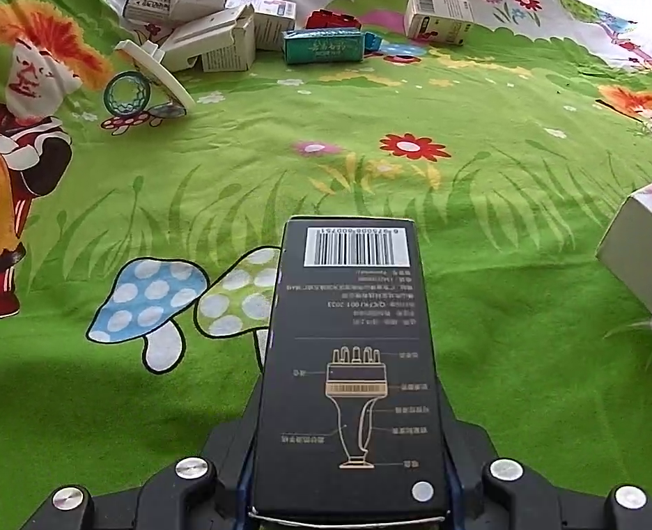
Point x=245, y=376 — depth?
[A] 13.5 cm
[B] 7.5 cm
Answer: [A] 13.5 cm
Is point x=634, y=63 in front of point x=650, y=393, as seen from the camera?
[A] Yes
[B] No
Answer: [B] No
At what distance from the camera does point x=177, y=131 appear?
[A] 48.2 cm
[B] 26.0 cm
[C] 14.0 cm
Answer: [B] 26.0 cm
